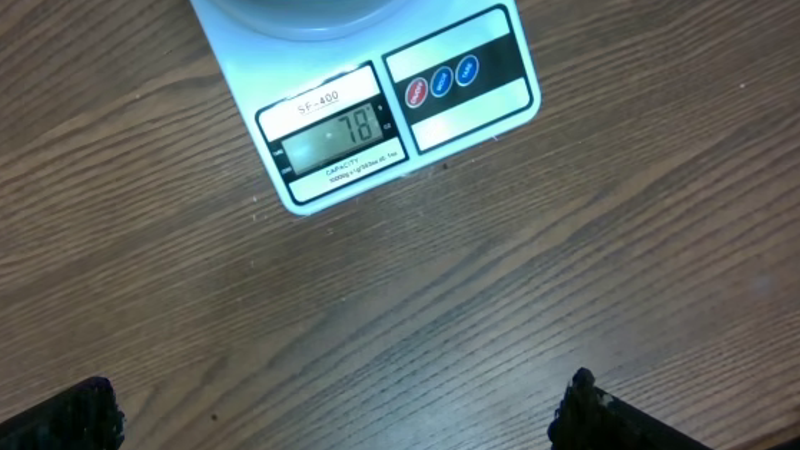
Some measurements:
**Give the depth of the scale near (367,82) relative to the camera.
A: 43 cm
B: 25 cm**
B: 25 cm

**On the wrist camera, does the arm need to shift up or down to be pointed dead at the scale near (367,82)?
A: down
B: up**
B: up

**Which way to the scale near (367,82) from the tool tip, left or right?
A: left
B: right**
B: right

